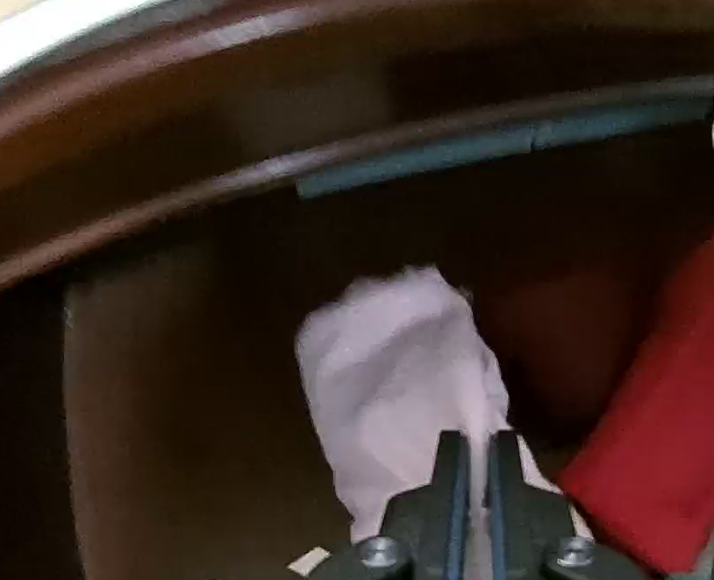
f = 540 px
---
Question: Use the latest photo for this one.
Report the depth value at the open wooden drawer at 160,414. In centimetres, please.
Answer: 21.1 centimeters

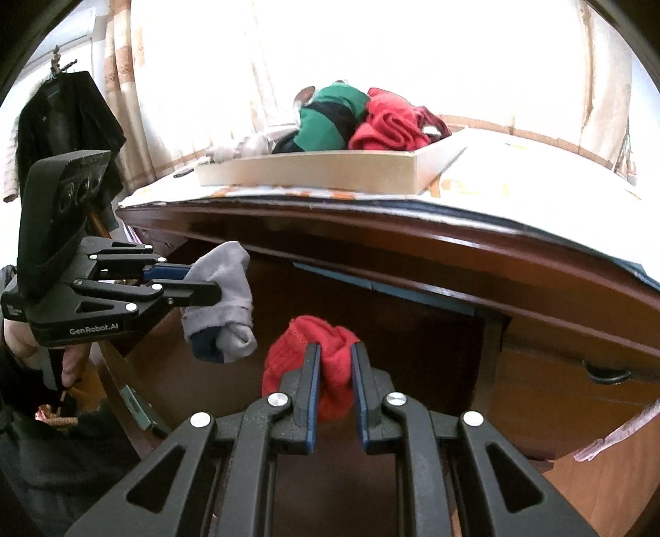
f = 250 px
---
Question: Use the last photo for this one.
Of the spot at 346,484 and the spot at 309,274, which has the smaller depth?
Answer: the spot at 346,484

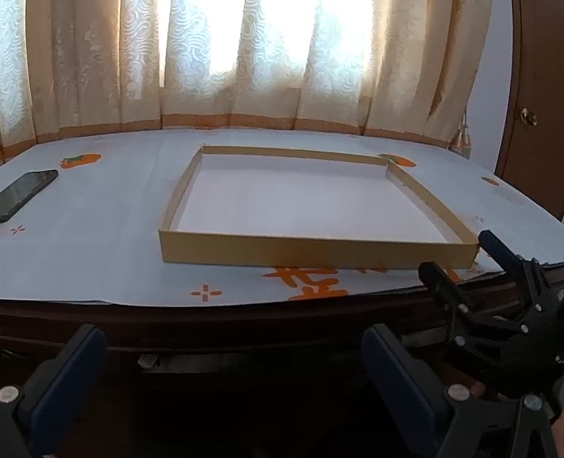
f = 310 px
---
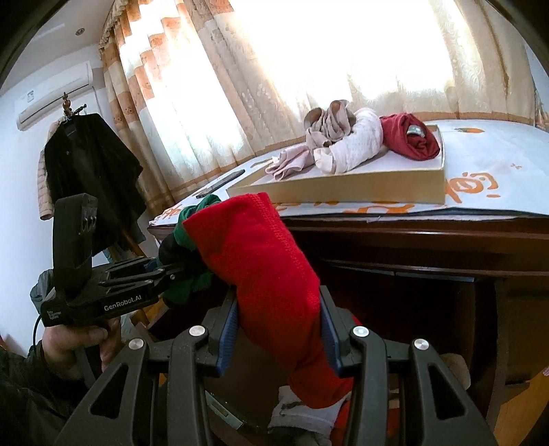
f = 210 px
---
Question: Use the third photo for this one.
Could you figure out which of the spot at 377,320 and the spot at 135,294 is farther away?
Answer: the spot at 377,320

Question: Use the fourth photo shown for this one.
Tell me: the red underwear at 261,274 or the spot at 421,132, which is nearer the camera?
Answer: the red underwear at 261,274

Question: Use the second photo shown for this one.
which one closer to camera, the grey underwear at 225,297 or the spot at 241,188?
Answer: the grey underwear at 225,297

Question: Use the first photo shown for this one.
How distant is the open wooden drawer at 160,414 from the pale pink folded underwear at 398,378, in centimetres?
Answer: 12.8 centimeters

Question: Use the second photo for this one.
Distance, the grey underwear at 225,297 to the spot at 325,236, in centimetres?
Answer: 8.6 centimeters

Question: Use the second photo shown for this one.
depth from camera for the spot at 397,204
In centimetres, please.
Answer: 14.8 centimeters

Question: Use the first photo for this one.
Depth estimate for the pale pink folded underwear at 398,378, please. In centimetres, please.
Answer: 12.9 centimeters

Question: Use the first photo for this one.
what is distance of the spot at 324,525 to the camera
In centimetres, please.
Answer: 17.8 centimeters

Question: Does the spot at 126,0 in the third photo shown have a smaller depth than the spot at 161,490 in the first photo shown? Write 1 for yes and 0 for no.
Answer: 0

